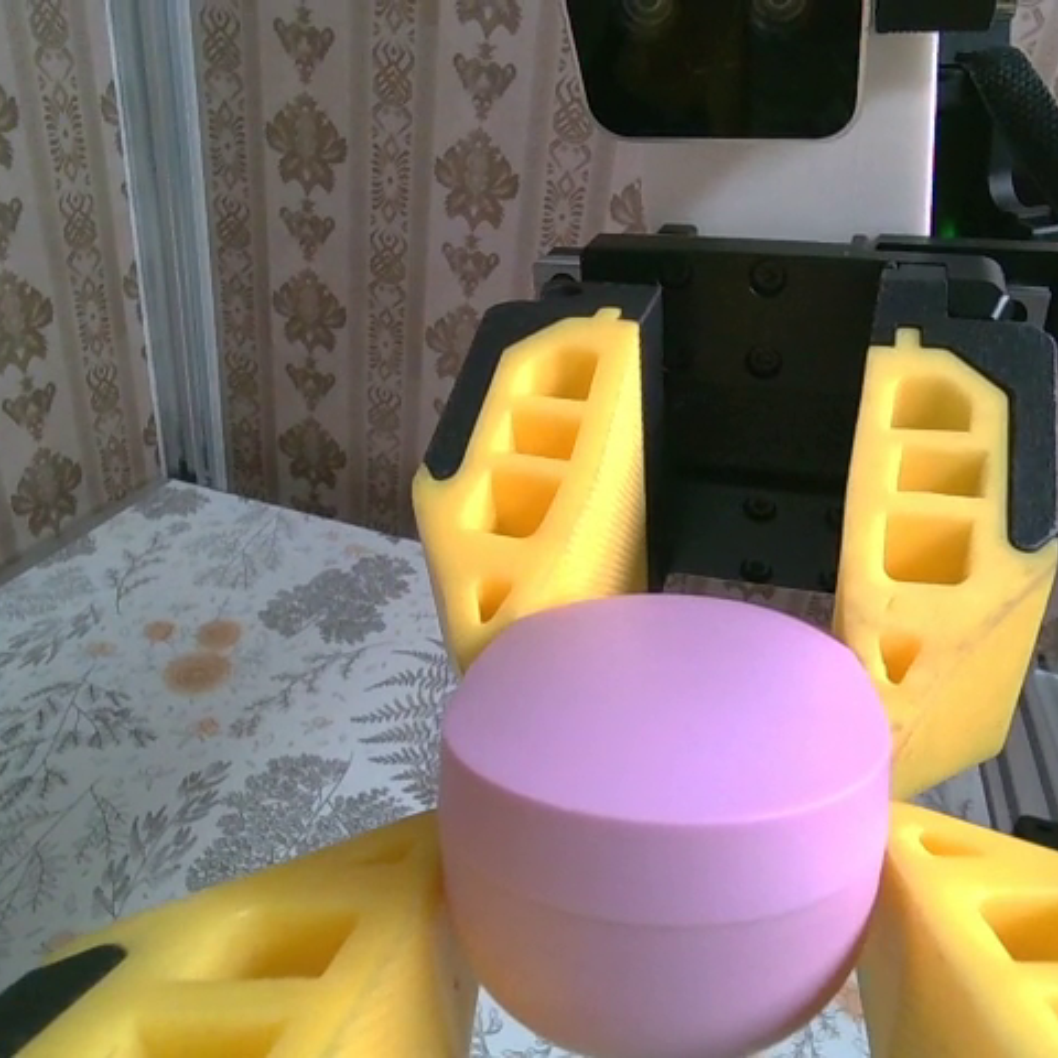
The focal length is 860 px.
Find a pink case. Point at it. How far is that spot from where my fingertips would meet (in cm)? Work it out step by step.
Where the fingertips would meet: at (665, 844), depth: about 9.4 cm
Pink case: at (664, 816), depth: about 6.1 cm
Forward = object depth - fingertip depth = 6.1 - 9.4 = -3.3 cm
Right of the fingertips: about -0.1 cm
Down from the fingertips: about -1.4 cm
Distance = sqrt(forward^2 + right^2 + down^2) = sqrt((-3.3)^2 + (-0.1)^2 + (-1.4)^2) = 3.6 cm
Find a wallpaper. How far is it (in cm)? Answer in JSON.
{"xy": [333, 221], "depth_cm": 69.2}
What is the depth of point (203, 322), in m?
0.747
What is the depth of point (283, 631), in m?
0.612
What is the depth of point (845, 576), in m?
0.103
